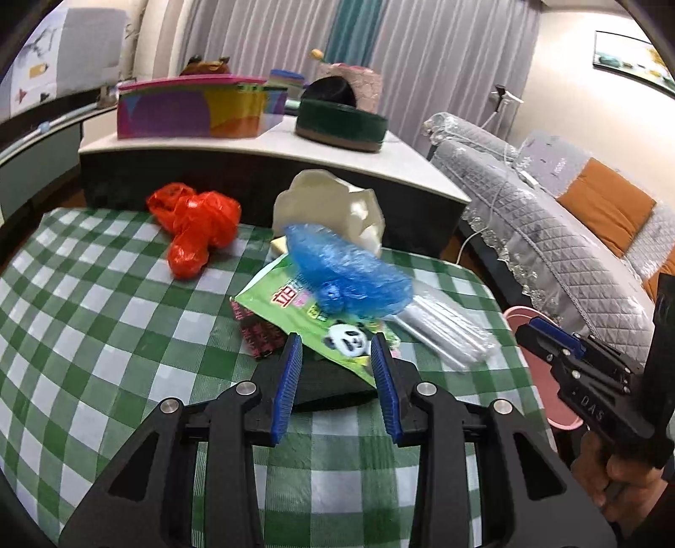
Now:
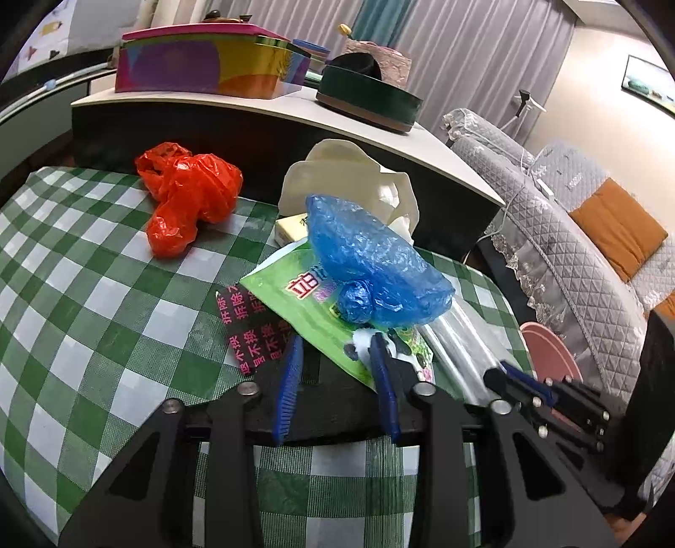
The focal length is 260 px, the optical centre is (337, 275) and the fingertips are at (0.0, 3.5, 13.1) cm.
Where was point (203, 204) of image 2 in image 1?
[211, 233]
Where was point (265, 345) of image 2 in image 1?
[270, 334]
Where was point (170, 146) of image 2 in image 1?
[176, 187]
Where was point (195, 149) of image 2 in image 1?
[199, 188]
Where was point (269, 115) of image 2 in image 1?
[256, 154]
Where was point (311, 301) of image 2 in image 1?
[292, 308]
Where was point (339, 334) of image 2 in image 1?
[318, 331]
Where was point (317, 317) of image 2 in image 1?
[299, 319]
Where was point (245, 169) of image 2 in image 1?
[242, 201]
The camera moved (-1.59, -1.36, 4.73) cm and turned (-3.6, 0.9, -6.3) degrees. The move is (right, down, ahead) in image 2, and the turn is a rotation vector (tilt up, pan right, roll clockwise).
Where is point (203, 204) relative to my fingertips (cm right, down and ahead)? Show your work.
Same point in image 1: (211, 233)
Lens distortion: too large to triangulate
Estimated depth ~ 17.3 cm
Right of the camera ~ -10.2 cm
Down from the camera ~ -5.3 cm
From the fingertips = (right, down, depth) - fingertips = (-10.2, -5.3, 17.3) - (0.0, 3.5, 13.1) = (-10.2, -8.8, 4.2) cm
Between the fingers? no
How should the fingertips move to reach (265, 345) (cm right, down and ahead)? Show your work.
Same point in image 1: (270, 334)
Lens distortion: small
Corrected for the turn = (270, 334) rotated by (3.6, -0.9, 6.3) degrees = (261, 309)
Parallax in y = 309 - 345 = -36 px
Pixels from centre = 309 - 275 = 34 px
Depth = (focal length * move down - pixels from centre * move ahead) / parallax = (260 * (-1.36) - 34 * 4.73) / (-36) = (-353.6 - 160.82) / (-36) = -514.42 / (-36) = 14.3 cm
Right of the camera ~ -4.2 cm
Down from the camera ~ 4.1 cm
From the fingertips = (right, down, depth) - fingertips = (-4.2, 4.1, 14.3) - (0.0, 3.5, 13.1) = (-4.2, 0.6, 1.2) cm
Between the fingers? maybe
